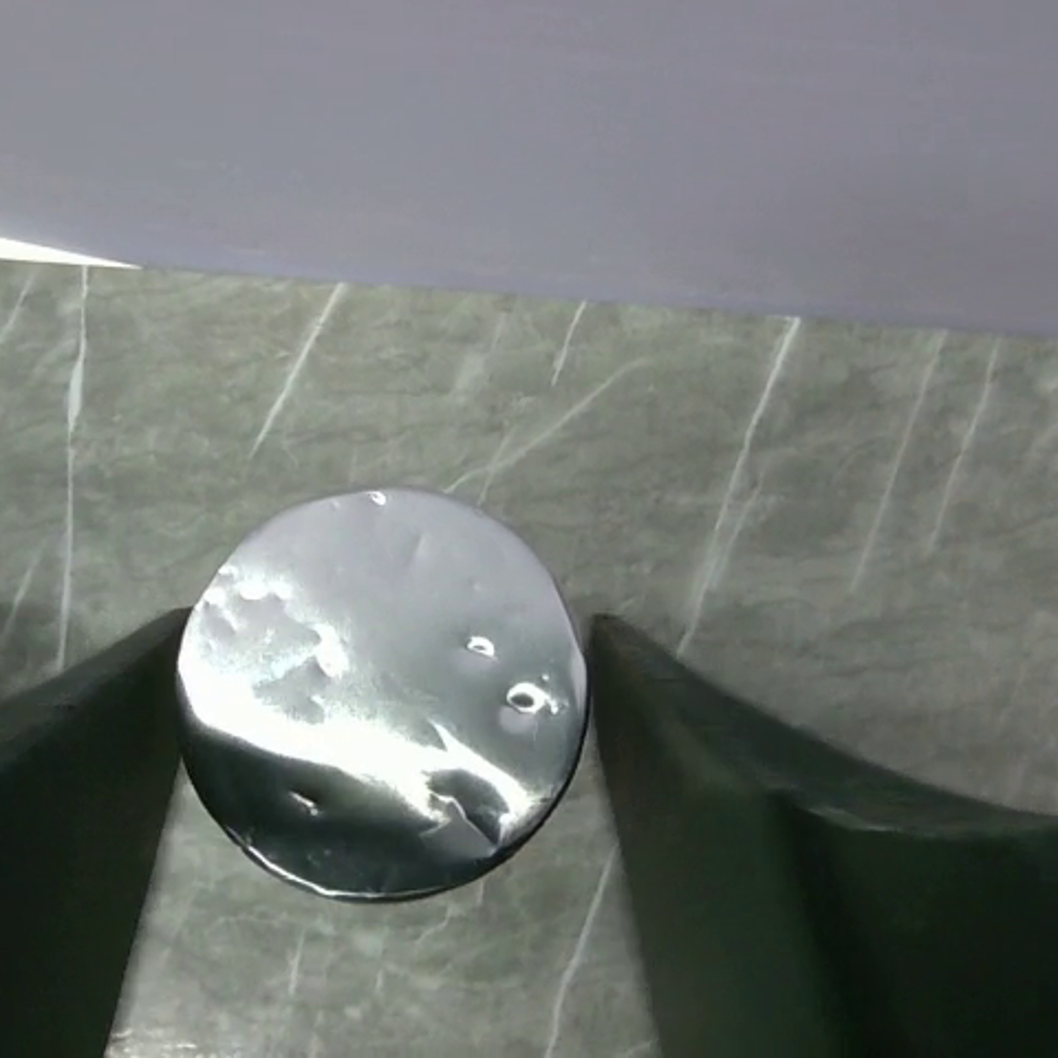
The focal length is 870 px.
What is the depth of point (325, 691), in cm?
11.7
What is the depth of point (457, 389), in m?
0.283
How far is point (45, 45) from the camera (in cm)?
21.5
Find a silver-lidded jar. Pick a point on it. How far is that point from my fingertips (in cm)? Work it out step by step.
Where the fingertips would meet: at (388, 633), depth ≈ 14.9 cm
Silver-lidded jar: at (386, 695), depth ≈ 11.6 cm
Forward = object depth - fingertip depth = 11.6 - 14.9 = -3.3 cm
Right of the fingertips ≈ 0.1 cm
Down from the fingertips ≈ 0.4 cm
Distance = √(forward² + right² + down²) = √((-3.3)² + 0.1² + 0.4²) = 3.3 cm
